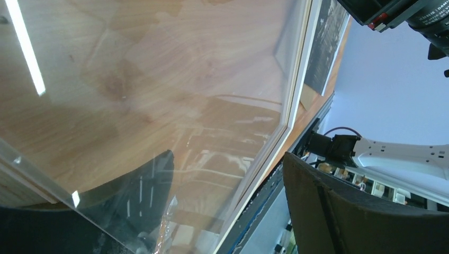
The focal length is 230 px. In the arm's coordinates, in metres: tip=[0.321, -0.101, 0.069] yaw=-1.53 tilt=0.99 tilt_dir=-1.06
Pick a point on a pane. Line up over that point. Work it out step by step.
Pane: pixel (142, 117)
Spot straight below the gripper: (160, 126)
Gap right in the image ≈ -0.013 m
Gap up in the image ≈ 0.014 m
Image right, in the arm's axes = (cos(yaw), sin(yaw)) = (cos(-1.53), sin(-1.53)) = (0.041, -0.999)
Image up, in the arm's axes = (-sin(yaw), cos(yaw)) = (0.999, 0.041)
Move = gap right · image right + gap up · image up = -0.013 · (0.041, -0.999) + 0.014 · (0.999, 0.041) = (0.013, 0.014) m
Target = tip + move = (0.321, -0.101) + (0.013, 0.014) = (0.334, -0.087) m
Length of the move = √(0.013² + 0.014²) = 0.019 m
Lined up before the move (within 0.02 m)? 0.019 < 0.02, so yes
